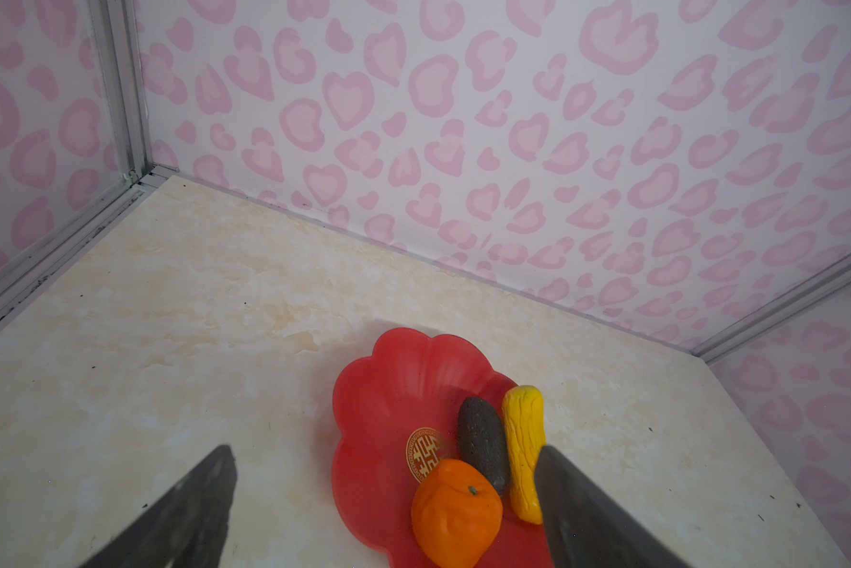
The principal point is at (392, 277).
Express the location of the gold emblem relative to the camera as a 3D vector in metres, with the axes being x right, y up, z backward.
(0.050, -0.177, -0.354)
